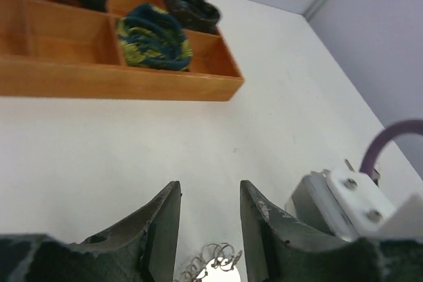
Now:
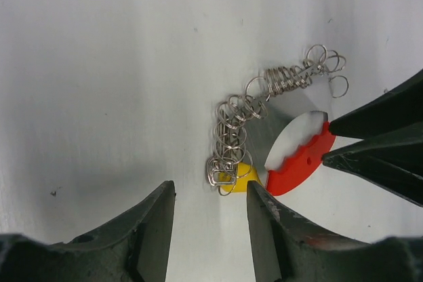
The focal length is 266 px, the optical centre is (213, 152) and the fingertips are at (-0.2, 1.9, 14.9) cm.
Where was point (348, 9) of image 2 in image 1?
[246, 137]
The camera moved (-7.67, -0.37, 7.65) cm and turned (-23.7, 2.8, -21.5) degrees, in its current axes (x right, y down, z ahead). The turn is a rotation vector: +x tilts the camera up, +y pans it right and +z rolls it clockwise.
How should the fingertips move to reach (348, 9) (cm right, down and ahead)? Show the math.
Match in image 1: (246, 137)
Lens distortion: small
Without the rotation = (246, 137) rotated by (23.7, -2.8, 21.5) degrees = (261, 33)
Shift in x = 261 − 348 = -87 px
Pixels from centre = 261 − 213 = 48 px
Depth = (focal length × move right − pixels from centre × move ahead) / shift = (266 × (-7.67) − 48 × 7.65) / (-87) = (-2040.22 − 367.2) / (-87) = -2407.42 / (-87) = 27.7 cm
Right of the camera ≈ 14.2 cm
Down from the camera ≈ -15.1 cm
From the fingertips = (right, down, depth) − fingertips = (14.2, -15.1, 27.7) − (-0.2, 1.9, 14.9) = (14.4, -17.0, 12.8) cm
Is that point where the fingertips would close? no
